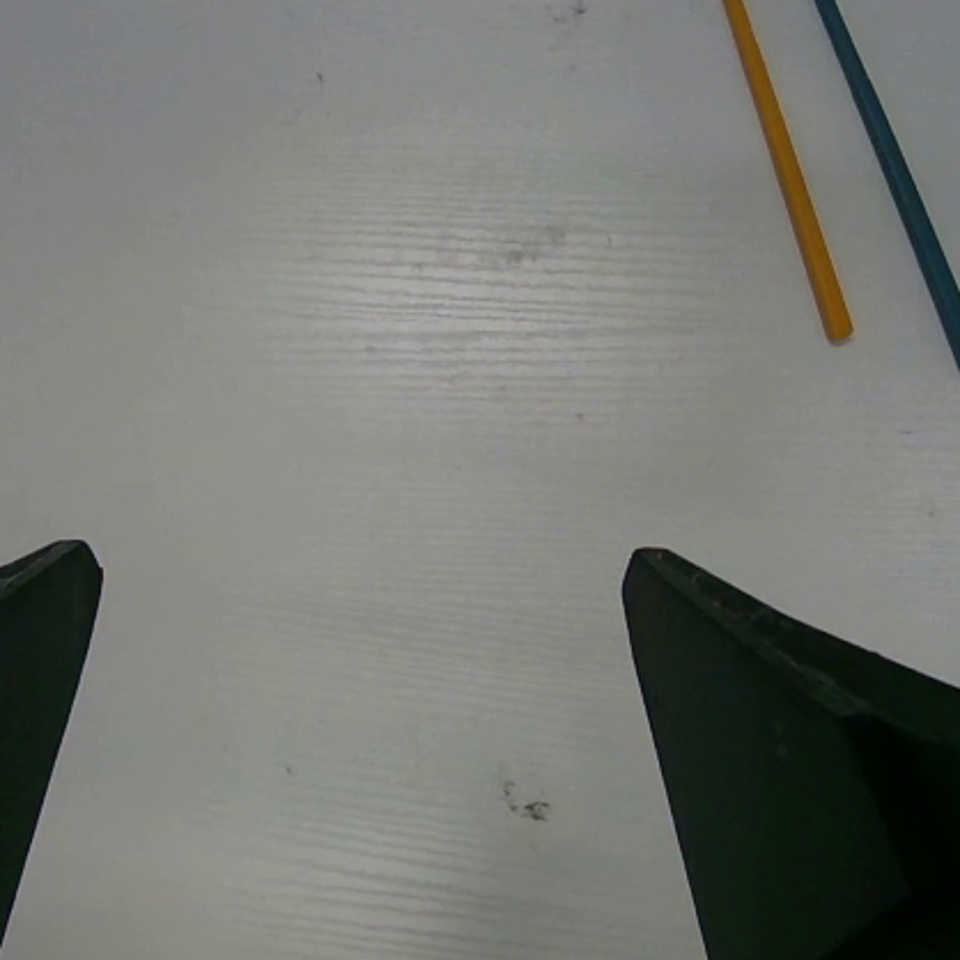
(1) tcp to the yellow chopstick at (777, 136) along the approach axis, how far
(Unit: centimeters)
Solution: 18.8 centimeters
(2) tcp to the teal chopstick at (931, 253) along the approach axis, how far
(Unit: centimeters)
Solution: 14.9 centimeters
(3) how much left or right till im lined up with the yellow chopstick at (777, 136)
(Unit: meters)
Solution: 0.131 meters to the right
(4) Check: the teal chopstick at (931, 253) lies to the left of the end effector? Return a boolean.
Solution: False
